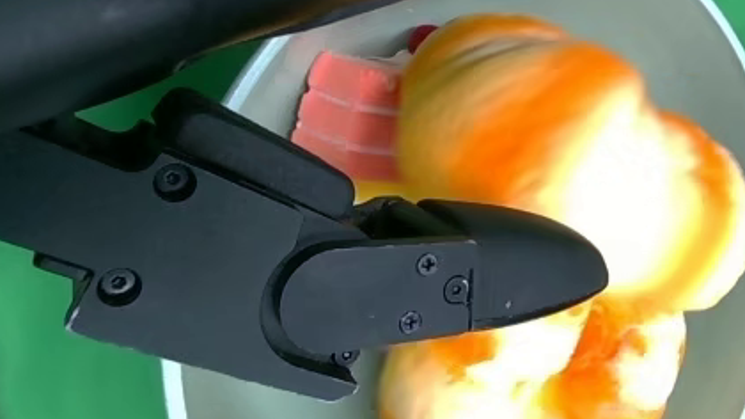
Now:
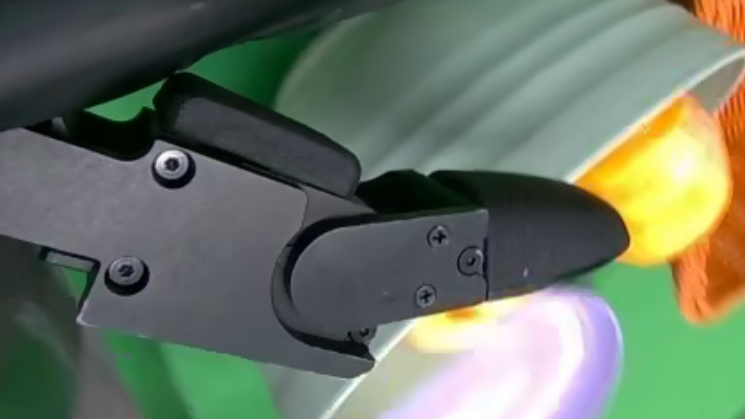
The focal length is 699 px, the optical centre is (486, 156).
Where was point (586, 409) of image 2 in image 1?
out of view
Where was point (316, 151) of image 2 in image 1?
on the gripper
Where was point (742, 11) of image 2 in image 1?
out of view
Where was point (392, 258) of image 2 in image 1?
moved
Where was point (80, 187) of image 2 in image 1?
moved
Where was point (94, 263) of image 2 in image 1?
on the gripper
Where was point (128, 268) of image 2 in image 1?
on the gripper
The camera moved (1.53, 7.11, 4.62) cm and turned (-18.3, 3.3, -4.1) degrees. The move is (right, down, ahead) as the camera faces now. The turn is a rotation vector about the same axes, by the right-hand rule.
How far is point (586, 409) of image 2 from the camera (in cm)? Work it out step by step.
Match in image 1: out of view, so can't triangulate
Depth: about 47.7 cm
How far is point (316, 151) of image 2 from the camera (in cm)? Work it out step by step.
Match in image 1: it moves with the camera, so can't triangulate
Depth: about 11.3 cm
